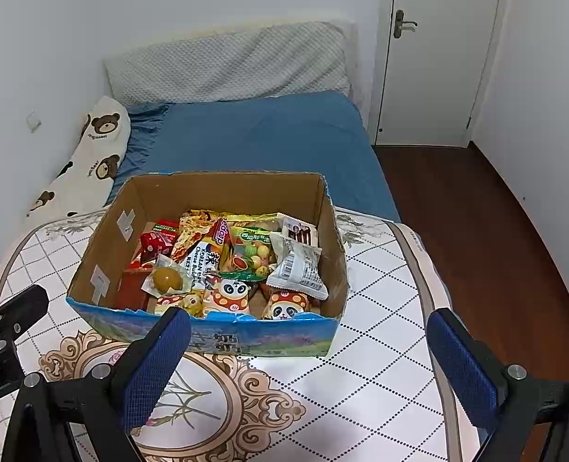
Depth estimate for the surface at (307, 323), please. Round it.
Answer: 27 cm
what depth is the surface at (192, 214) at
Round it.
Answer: 47 cm
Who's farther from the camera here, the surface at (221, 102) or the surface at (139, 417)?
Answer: the surface at (221, 102)
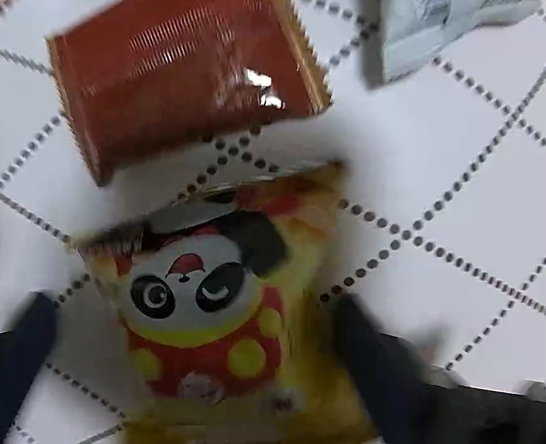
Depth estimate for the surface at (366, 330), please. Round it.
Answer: 10 cm
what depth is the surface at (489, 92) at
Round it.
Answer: 11 cm
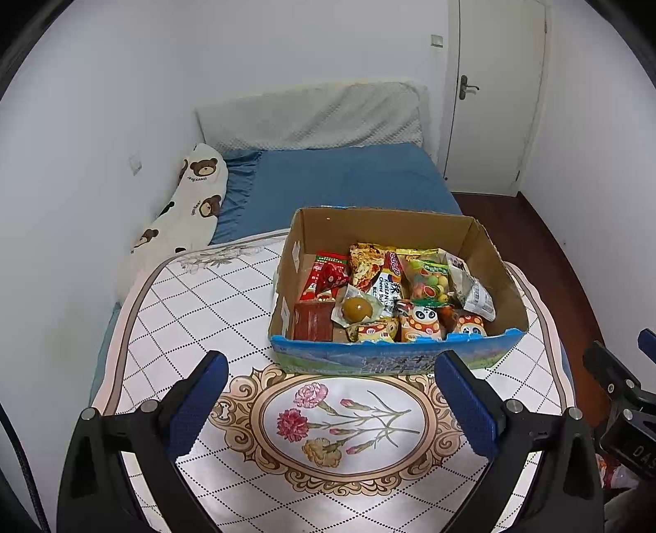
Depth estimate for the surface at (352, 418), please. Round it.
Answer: 29 cm
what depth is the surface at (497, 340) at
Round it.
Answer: 25 cm
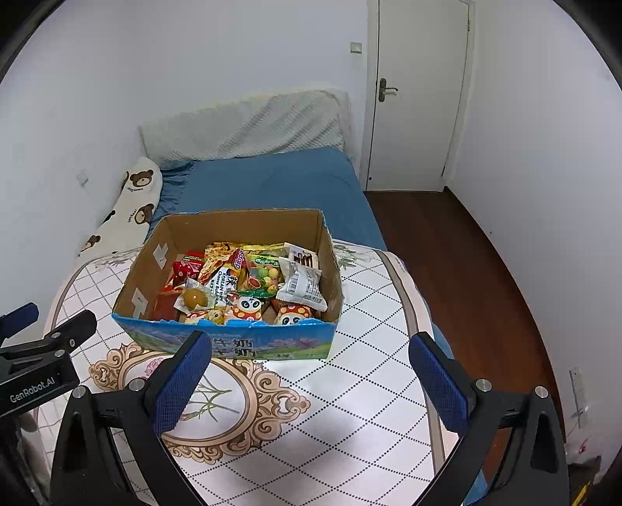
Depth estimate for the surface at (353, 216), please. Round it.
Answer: 109 cm
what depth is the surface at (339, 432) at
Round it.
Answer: 27 cm
